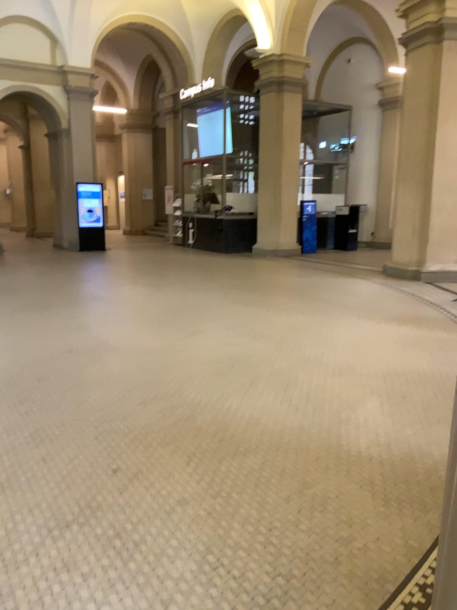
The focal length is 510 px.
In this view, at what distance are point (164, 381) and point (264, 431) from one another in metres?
1.10

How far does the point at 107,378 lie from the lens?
12.9 feet

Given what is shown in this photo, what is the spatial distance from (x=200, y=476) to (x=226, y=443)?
0.39 meters

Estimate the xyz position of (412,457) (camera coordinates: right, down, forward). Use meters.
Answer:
(1.00, 0.84, 2.78)

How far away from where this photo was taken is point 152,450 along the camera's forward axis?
2.83m

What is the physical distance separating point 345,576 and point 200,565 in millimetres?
548

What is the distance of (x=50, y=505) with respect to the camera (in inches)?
91.2

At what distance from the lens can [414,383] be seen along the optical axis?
154 inches

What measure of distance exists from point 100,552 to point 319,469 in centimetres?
117

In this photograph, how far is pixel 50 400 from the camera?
3.51 m

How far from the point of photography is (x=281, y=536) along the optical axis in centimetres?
212

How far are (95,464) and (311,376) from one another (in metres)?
1.94

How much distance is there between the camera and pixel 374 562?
1969 mm

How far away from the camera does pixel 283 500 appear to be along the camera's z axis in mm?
2371

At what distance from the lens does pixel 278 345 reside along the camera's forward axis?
190 inches

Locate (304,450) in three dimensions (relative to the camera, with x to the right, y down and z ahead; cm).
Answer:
(42, 82, 285)

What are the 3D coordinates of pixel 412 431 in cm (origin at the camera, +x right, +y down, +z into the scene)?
(111, 78, 309)
